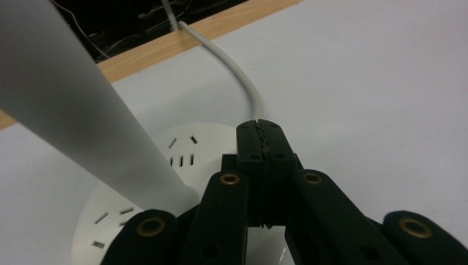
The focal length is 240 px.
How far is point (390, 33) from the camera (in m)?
0.22
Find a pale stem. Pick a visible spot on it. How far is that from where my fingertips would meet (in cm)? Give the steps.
Where the fingertips would meet: at (255, 146), depth ≈ 11.2 cm
Pale stem: at (72, 110), depth ≈ 5.9 cm
Forward = object depth - fingertip depth = 5.9 - 11.2 = -5.3 cm
Right of the fingertips ≈ -5.0 cm
Down from the fingertips ≈ -1.2 cm
Distance = √(forward² + right² + down²) = √((-5.3)² + (-5.0)² + (-1.2)²) = 7.4 cm
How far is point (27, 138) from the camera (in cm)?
22.0
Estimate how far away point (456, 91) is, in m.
0.17
